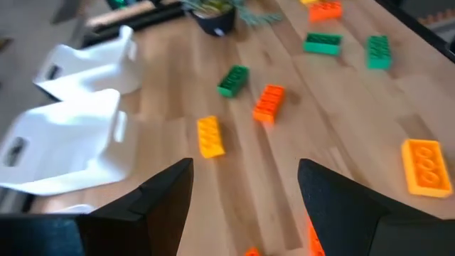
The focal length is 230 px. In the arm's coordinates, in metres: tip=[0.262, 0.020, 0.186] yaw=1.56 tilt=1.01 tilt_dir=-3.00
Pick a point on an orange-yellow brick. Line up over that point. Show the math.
Orange-yellow brick: at (210, 145)
Going straight down, the gripper lands at: (278, 247)
Error right in the image: about -0.081 m
Error up in the image: about 0.138 m
Image right, in the arm's axes = (cos(yaw), sin(yaw)) = (cos(1.56), sin(1.56)) = (0.011, 1.000)
Image up, in the arm's axes = (-sin(yaw), cos(yaw)) = (-1.000, 0.011)
Move = error right * image right + error up * image up = -0.081 * (0.011, 1.000) + 0.138 * (-1.000, 0.011) = (-0.139, -0.079) m
New position = tip + move = (0.262, 0.020) + (-0.139, -0.079) = (0.123, -0.059) m
Length of the move = sqrt((-0.139)^2 + (-0.079)^2) = 0.160 m
Lined up already (within 0.02 m)? 0.160 >= 0.02, so no
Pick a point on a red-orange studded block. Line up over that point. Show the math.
Red-orange studded block: at (267, 106)
Going straight down, the gripper lands at: (278, 247)
Error right in the image: about 0.009 m, ignoring height (the point only appears left of the landing spot because of the viewpoint)
Error up in the image: about 0.197 m
Image right, in the arm's axes = (cos(yaw), sin(yaw)) = (cos(1.56), sin(1.56)) = (0.011, 1.000)
Image up, in the arm's axes = (-sin(yaw), cos(yaw)) = (-1.000, 0.011)
Move = error right * image right + error up * image up = 0.009 * (0.011, 1.000) + 0.197 * (-1.000, 0.011) = (-0.197, 0.011) m
New position = tip + move = (0.262, 0.020) + (-0.197, 0.011) = (0.065, 0.031) m
Length of the move = sqrt((-0.197)^2 + 0.011^2) = 0.197 m
Lined up already (within 0.02 m)? 0.197 >= 0.02, so no
